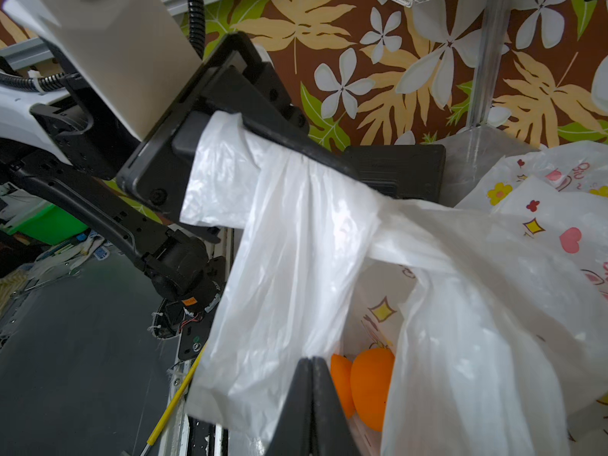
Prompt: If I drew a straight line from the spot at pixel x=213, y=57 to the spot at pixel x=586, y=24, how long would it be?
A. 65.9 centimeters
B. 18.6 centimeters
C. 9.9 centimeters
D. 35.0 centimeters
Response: A

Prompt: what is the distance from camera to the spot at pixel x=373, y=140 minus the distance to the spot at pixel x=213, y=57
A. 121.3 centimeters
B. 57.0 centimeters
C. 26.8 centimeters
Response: B

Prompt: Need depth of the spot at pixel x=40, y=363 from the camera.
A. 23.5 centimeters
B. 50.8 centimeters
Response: B

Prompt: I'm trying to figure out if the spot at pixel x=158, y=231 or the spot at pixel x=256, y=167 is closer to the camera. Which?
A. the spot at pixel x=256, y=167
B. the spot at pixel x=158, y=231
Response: A

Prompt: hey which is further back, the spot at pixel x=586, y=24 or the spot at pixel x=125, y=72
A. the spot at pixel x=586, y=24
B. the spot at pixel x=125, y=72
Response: A

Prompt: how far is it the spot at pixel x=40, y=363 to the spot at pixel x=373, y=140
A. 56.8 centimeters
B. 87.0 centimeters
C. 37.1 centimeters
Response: B

